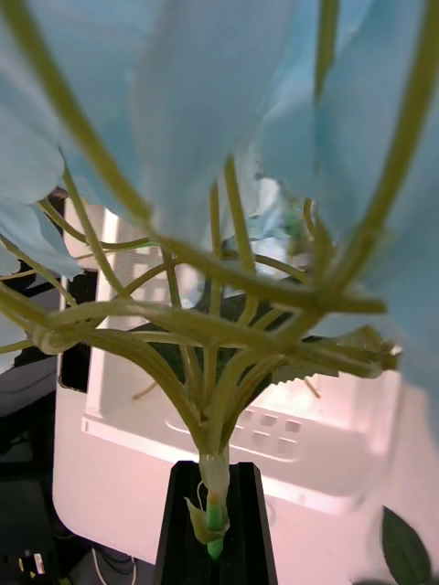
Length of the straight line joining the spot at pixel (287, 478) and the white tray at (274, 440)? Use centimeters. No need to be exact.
6 centimeters

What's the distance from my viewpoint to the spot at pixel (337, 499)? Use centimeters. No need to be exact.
27 centimeters

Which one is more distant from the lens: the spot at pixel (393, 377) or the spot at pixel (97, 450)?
the spot at pixel (97, 450)

